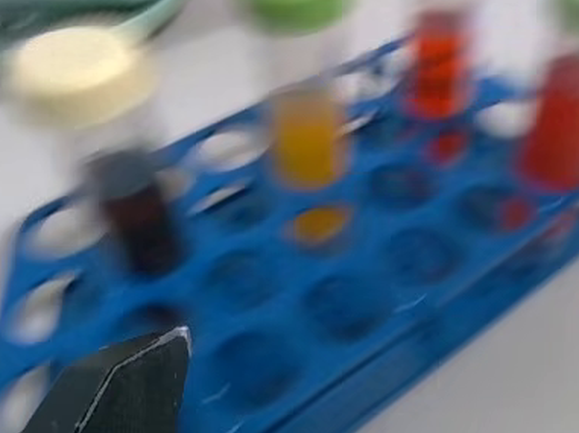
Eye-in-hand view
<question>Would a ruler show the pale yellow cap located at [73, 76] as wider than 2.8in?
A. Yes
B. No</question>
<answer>B. No</answer>
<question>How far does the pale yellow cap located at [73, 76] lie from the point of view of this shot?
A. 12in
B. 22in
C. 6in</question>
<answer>C. 6in</answer>
